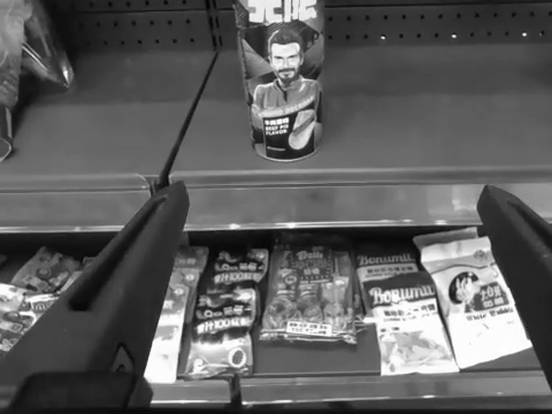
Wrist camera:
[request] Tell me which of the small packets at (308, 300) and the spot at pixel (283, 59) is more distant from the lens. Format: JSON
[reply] {"value": "small packets at (308, 300)"}
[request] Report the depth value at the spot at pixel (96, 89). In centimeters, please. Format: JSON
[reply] {"value_cm": 47.9}
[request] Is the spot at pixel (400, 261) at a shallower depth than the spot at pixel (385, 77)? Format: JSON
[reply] {"value": false}
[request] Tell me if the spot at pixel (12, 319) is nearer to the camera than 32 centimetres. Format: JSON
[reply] {"value": false}
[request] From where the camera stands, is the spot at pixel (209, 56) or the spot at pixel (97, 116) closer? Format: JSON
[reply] {"value": "spot at pixel (97, 116)"}
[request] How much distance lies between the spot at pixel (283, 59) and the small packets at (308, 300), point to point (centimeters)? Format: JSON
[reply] {"value_cm": 47.5}
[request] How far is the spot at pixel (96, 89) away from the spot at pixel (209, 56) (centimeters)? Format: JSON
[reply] {"value_cm": 15.4}
